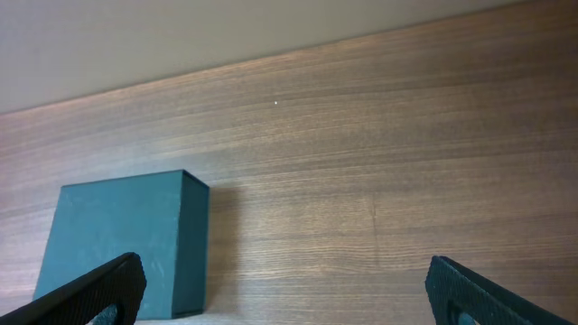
Q1. Camera-to-pale wall @ (181, 37) range?
A1. approx. 19.7 in

Q2. what's the real distance the surface at (564, 147) to the pale wall @ (181, 37)
A2. approx. 23.1 in

Q3. depth from camera for the surface at (455, 299)
A3. approx. 3.1 in

